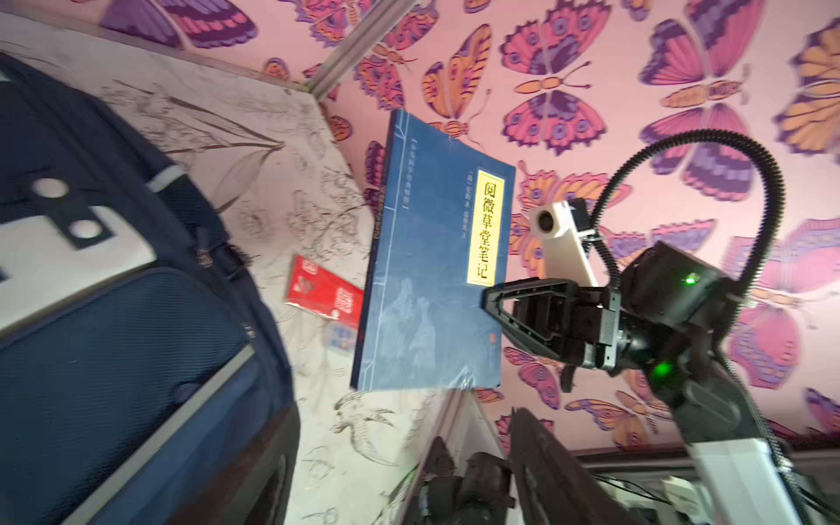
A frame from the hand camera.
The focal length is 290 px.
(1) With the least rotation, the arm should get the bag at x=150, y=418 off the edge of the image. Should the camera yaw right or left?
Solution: right
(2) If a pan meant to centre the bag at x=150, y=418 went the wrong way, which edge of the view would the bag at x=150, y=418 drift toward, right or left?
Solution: left
